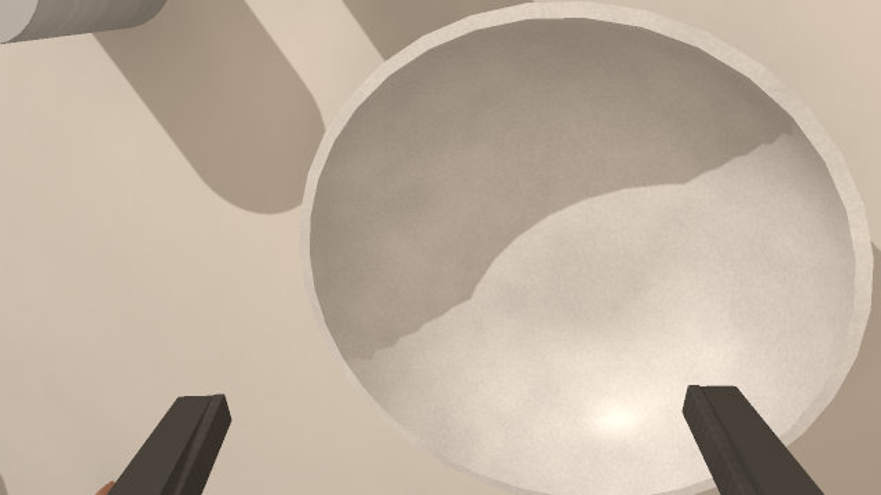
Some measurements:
Aligning the claw with the surface at (24, 106) in the tool frame takes 0.156 m left and 0.019 m up.
The lateral move that lines the hand up with the bowl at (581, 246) is 0.038 m right.
The picture puts the bowl at a depth of 0.174 m.
